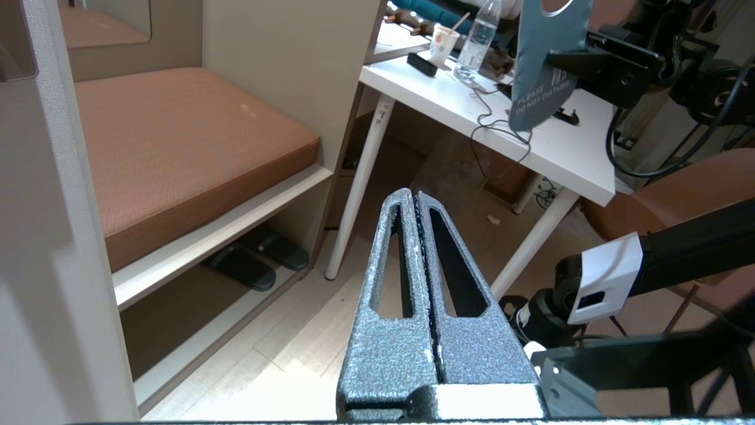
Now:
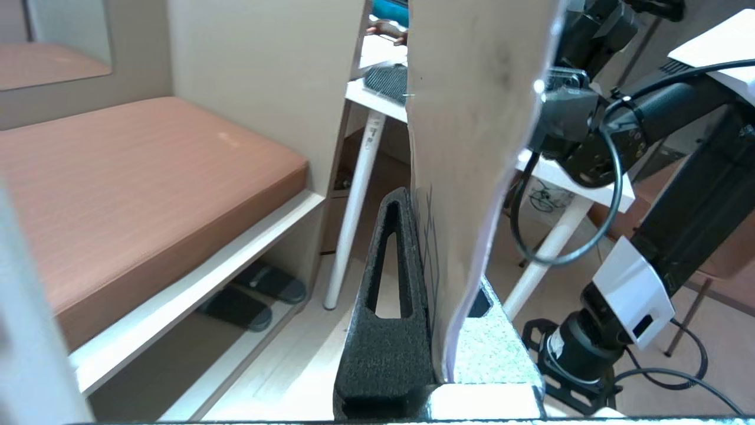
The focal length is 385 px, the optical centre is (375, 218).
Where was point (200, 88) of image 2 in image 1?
[226, 61]
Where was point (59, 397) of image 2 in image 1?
[103, 305]
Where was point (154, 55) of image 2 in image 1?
[187, 27]
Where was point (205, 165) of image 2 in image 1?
[226, 132]
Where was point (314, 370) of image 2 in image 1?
[310, 332]
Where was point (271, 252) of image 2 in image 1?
[279, 219]
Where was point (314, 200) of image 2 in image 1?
[323, 174]
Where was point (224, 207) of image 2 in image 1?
[240, 170]
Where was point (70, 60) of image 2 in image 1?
[111, 26]
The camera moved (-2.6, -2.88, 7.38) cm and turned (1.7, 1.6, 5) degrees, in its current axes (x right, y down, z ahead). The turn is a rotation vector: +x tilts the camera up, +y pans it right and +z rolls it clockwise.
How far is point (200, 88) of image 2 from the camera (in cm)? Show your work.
In image 1: (226, 61)
Lens distortion: small
With the camera's turn undone = (226, 61) rotated by (-1.7, -1.6, -5) degrees = (203, 86)
Shift in x = 203 - 200 = 3 px, too small to triangulate
Depth by eye ≈ 98.3 cm
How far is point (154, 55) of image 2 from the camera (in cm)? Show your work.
In image 1: (187, 27)
Lens distortion: small
With the camera's turn undone = (187, 27) rotated by (-1.7, -1.6, -5) degrees = (161, 56)
Shift in x = 161 - 154 = 7 px, too small to triangulate
Depth by eye ≈ 95.7 cm
